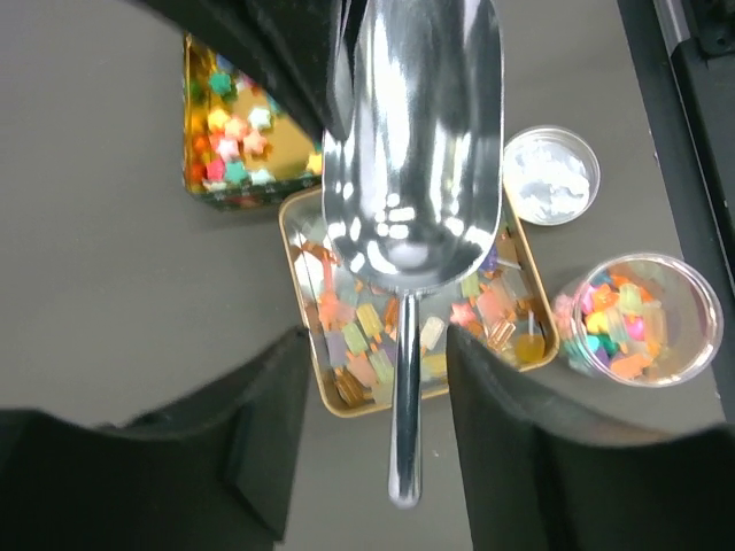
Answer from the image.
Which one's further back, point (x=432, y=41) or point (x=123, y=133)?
Point (x=123, y=133)

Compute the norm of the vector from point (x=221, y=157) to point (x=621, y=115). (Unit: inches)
About 14.6 inches

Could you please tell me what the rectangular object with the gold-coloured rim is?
It is a shallow tray containing small colourful pieces.

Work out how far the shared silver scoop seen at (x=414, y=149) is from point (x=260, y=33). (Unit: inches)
About 2.6 inches

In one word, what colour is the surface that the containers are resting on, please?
Grey

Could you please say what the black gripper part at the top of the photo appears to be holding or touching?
A shiny silver scoop

